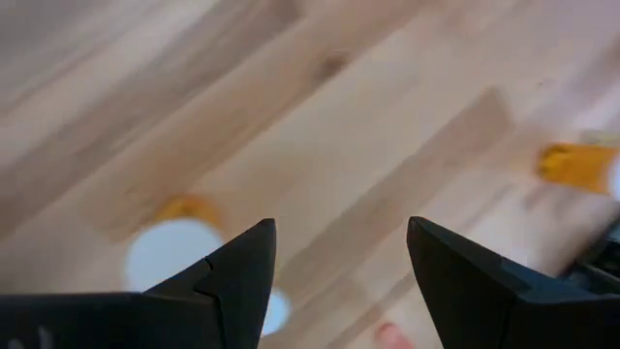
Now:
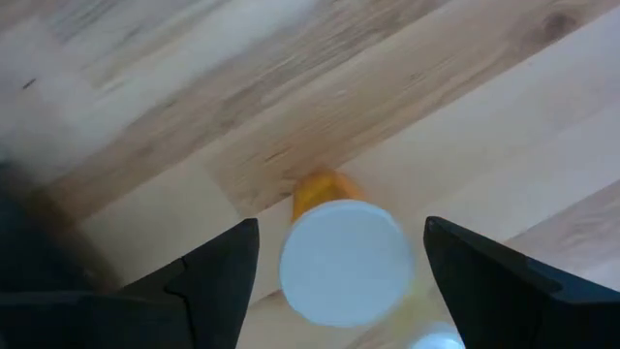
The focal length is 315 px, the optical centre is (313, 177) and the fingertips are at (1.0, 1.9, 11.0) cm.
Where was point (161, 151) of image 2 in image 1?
[30, 197]
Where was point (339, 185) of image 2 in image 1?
[191, 204]
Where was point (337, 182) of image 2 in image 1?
[189, 202]
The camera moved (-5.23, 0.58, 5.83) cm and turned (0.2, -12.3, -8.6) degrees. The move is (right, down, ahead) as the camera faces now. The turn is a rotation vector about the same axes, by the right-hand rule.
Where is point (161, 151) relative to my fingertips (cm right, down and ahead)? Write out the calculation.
Same point in image 1: (30, 197)
Lens distortion: small, but the point shifts too little to triangulate reliably
Depth by eye: about 16.4 cm
Right of the camera = (x - centre x) * depth / focal length = (161 - 313) * 16.4 / 315 = -7.9 cm
Down from the camera = (y - centre y) * depth / focal length = (151 - 177) * 16.4 / 315 = -1.4 cm
From the fingertips = (right, down, depth) - fingertips = (-7.9, -1.4, 16.4) - (1.0, 1.9, 11.0) = (-8.9, -3.3, 5.4) cm
Between the fingers? no
